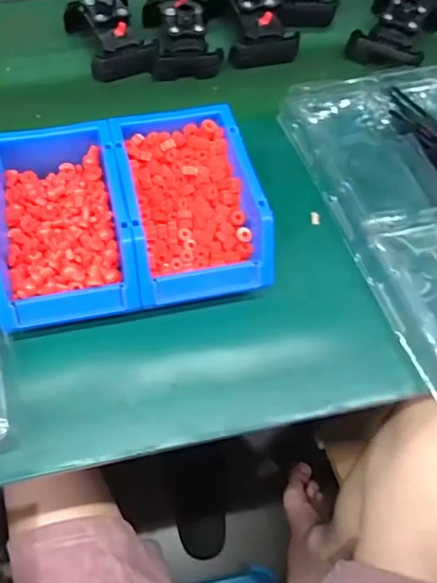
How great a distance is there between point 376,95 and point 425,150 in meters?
0.10

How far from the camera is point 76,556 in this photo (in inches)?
20.34

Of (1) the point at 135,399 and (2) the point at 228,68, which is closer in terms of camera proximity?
(1) the point at 135,399

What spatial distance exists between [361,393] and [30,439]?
285mm

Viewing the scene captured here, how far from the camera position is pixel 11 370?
405mm

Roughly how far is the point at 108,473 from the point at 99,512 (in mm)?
547

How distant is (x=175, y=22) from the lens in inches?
23.02

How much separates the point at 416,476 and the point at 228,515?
0.70m

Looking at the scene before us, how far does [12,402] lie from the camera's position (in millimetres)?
395

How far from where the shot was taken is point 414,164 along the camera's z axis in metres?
0.56

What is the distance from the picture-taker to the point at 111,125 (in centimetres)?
44.9

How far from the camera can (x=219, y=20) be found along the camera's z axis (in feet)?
2.25

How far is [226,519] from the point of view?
3.577ft

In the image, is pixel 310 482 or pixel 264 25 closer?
pixel 264 25

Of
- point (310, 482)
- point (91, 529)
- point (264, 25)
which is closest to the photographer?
point (91, 529)

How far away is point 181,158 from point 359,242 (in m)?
0.19

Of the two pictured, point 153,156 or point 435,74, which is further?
point 435,74

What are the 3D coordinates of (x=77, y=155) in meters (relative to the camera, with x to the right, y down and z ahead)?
(-0.147, -0.142, 0.476)

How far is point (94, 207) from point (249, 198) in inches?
5.65

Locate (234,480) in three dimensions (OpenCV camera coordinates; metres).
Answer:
(0.022, 0.395, 1.104)

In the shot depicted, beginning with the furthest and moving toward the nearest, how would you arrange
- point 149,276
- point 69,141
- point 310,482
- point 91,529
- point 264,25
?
point 310,482, point 264,25, point 91,529, point 69,141, point 149,276

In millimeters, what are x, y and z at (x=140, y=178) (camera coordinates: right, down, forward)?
(-78, -112, 461)

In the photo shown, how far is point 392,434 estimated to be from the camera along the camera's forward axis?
0.53 m
